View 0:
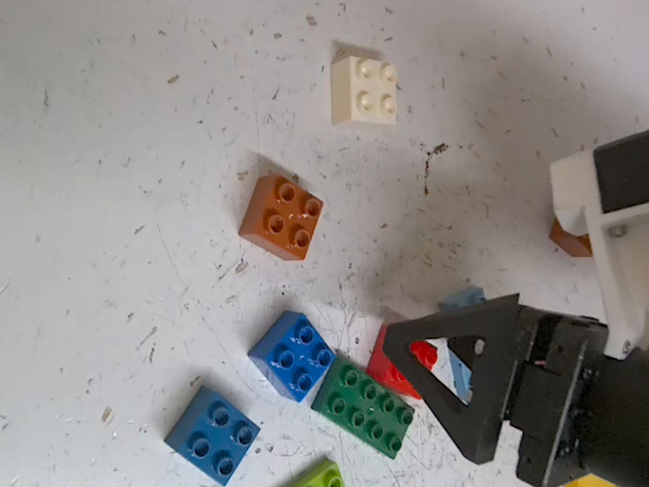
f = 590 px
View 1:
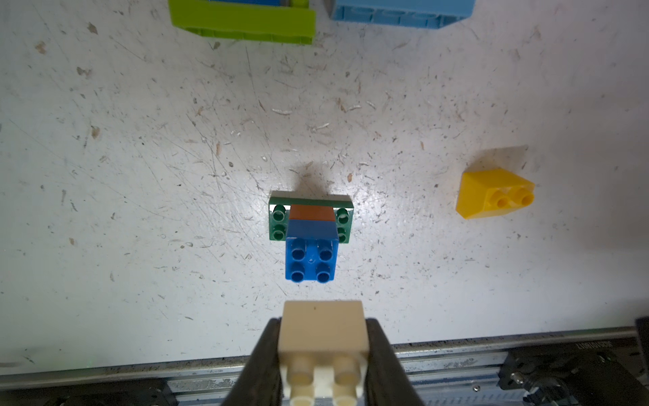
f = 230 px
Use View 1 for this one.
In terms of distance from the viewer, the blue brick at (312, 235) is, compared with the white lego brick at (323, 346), farther.
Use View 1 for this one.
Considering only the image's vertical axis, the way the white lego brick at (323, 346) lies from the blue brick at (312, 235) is down.
